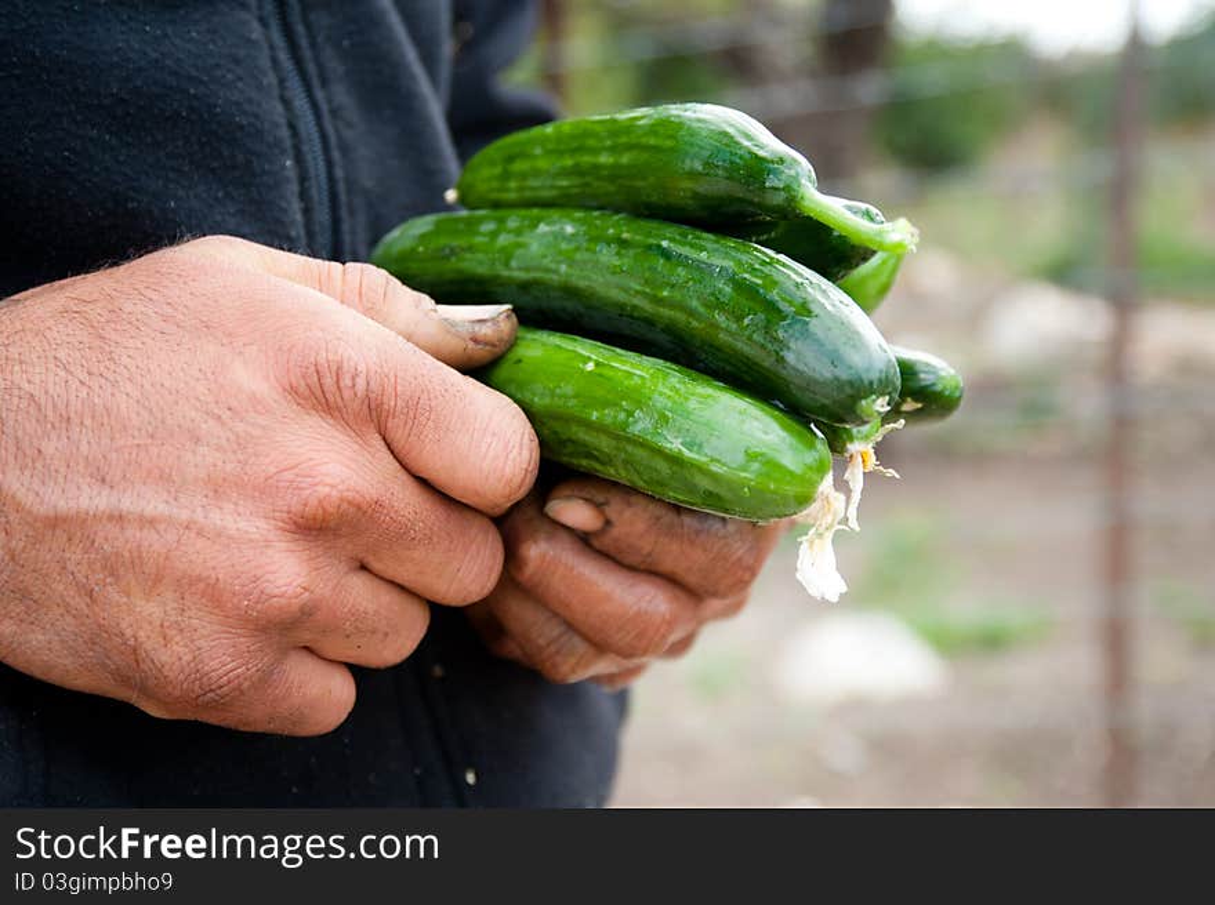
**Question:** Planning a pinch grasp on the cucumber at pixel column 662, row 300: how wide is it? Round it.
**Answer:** To fit around the cucumber at pixel column 662, row 300, the fingers should spread 3 cm.

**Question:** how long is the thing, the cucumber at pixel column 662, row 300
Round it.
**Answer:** The true length of the cucumber at pixel column 662, row 300, not its pixel size, is 14 cm.

